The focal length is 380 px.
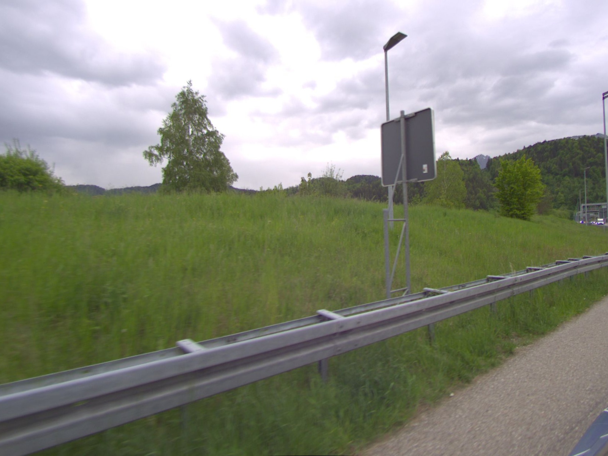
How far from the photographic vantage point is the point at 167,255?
17.6ft

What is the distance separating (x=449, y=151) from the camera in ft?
153

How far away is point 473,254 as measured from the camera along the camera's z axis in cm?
1086

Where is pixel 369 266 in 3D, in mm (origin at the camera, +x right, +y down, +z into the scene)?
(1318, 740, 7550)

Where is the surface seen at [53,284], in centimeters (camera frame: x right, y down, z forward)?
(-240, 52, 367)

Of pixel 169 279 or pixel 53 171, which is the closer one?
pixel 169 279

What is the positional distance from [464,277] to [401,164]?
3877mm

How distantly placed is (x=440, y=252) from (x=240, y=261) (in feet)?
20.7

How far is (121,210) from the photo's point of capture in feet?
34.0

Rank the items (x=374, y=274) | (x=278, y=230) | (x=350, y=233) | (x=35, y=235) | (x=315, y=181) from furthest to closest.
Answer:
(x=315, y=181)
(x=350, y=233)
(x=278, y=230)
(x=374, y=274)
(x=35, y=235)

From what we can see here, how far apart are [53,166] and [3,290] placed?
1509 cm

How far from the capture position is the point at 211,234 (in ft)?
24.3

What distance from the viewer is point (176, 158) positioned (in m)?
31.5

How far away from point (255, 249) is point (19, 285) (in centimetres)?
363

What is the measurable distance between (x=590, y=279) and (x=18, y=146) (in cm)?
2009

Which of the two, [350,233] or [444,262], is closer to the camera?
[444,262]

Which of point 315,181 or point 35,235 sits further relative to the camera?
point 315,181

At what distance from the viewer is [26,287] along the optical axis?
12.9 feet

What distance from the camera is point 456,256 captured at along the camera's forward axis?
977 cm

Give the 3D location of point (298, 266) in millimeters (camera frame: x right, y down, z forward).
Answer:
(-86, 645, 6552)

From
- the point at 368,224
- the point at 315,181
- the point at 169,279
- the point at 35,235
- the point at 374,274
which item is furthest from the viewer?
the point at 315,181

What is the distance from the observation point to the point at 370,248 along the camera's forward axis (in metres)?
9.51

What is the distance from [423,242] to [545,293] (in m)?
3.61
